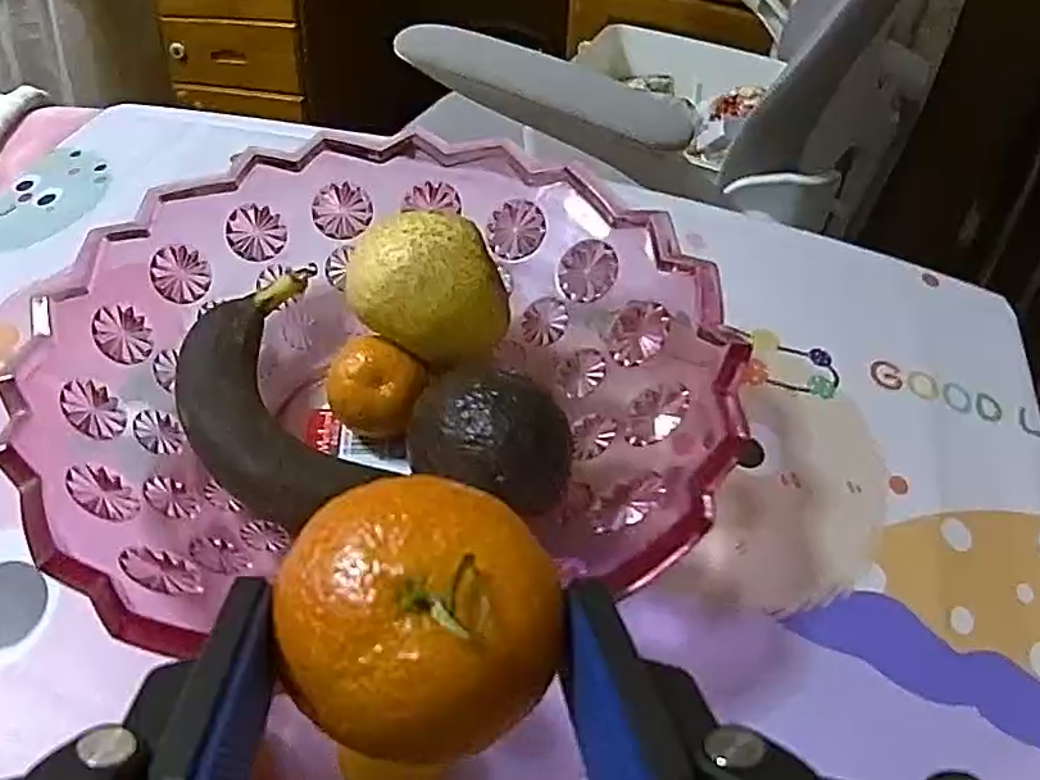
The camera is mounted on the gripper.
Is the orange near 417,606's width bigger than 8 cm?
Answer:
No.
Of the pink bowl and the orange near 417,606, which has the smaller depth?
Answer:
The orange.
